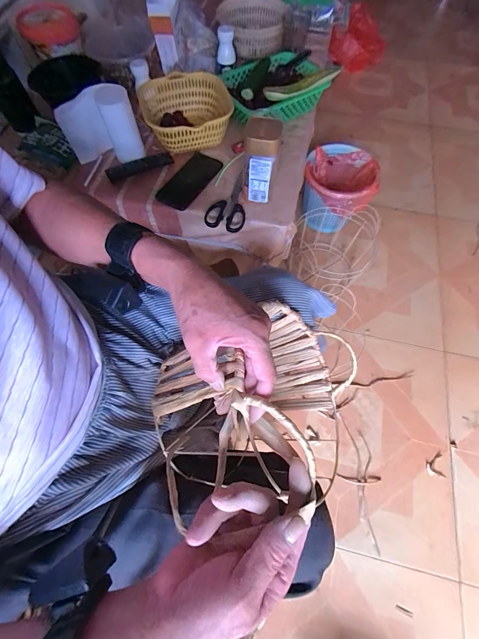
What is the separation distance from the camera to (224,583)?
0.670 feet

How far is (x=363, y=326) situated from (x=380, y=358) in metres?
0.112

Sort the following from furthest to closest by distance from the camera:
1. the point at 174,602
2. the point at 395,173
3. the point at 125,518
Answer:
1. the point at 395,173
2. the point at 125,518
3. the point at 174,602

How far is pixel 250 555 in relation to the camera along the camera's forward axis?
21.1cm

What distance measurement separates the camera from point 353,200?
35.61 inches

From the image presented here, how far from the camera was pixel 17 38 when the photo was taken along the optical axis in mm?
762

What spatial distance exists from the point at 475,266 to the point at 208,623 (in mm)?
1294

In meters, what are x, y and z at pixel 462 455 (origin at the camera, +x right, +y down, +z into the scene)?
(0.618, 0.377, 0.797)

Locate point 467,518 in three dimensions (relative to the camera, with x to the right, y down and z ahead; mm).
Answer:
(584, 509, 737)

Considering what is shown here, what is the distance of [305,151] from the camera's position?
684 mm

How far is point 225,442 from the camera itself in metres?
0.291

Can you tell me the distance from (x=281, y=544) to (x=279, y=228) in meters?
0.523

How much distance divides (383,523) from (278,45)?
129.3 cm

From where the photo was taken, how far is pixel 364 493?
2.507 ft

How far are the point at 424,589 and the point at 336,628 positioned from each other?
227mm

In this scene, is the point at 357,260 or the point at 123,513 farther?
the point at 357,260

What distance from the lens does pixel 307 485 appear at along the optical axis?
0.806ft

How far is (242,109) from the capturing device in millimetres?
649

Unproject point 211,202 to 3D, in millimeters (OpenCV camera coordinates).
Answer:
(-60, -249, 612)

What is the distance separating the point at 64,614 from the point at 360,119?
1735mm

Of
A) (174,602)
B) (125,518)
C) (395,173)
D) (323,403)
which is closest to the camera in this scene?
(174,602)

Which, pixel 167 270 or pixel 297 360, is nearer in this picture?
pixel 167 270

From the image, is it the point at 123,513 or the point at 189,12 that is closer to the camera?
the point at 123,513
